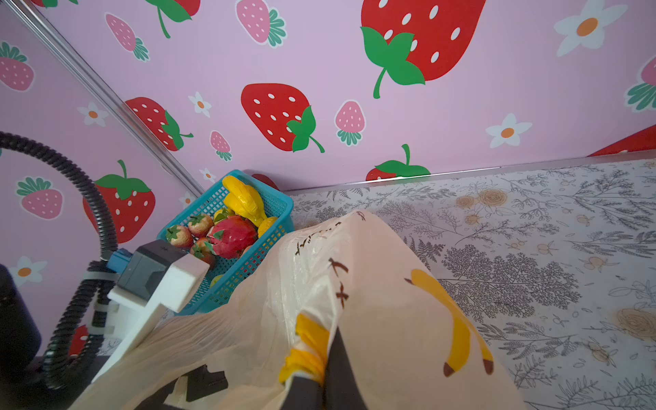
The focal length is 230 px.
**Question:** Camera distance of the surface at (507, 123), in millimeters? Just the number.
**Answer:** 397

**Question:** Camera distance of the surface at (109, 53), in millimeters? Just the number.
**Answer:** 578

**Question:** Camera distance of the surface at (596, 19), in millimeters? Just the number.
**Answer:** 288

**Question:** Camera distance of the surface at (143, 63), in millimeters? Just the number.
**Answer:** 566

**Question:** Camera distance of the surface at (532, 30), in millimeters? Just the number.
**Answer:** 312

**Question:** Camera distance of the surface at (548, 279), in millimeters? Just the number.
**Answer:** 287

